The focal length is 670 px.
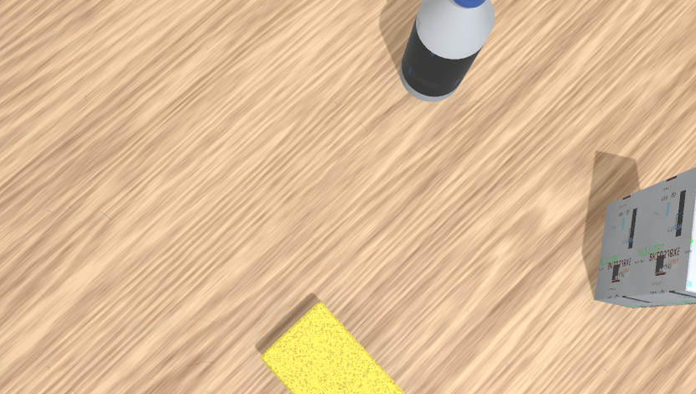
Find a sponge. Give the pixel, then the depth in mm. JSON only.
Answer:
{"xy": [327, 362], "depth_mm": 562}

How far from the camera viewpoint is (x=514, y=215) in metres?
0.635

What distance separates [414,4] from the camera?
67.1 centimetres

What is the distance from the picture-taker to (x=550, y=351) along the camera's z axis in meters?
0.611

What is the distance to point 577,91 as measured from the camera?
66.2 centimetres

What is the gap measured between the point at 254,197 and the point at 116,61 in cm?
18.9

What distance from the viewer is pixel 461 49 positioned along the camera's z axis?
0.531 meters

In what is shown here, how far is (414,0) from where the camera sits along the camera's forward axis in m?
0.672

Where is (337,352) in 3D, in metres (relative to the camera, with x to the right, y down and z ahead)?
(-0.009, 0.131, 0.564)

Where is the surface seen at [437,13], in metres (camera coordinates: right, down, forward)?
(0.069, -0.142, 0.517)

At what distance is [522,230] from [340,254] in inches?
6.84

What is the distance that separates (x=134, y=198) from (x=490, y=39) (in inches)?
14.90

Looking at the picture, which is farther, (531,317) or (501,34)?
(501,34)

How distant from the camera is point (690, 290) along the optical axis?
1.540 ft

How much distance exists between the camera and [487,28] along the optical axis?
1.732 feet

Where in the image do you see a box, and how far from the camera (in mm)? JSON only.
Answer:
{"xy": [655, 246], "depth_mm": 528}

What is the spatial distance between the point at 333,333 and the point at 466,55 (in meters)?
0.256

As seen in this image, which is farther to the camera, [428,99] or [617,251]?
[428,99]

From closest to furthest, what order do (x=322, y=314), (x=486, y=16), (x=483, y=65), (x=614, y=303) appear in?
(x=486, y=16)
(x=322, y=314)
(x=614, y=303)
(x=483, y=65)
